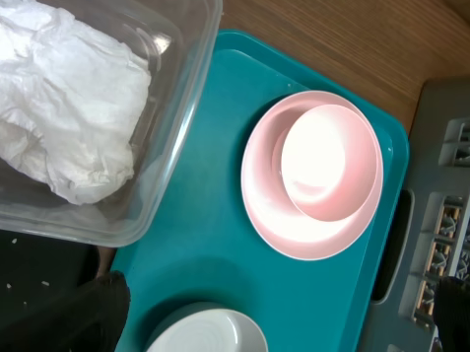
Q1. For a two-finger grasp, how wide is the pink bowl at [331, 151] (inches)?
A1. 4.4 in

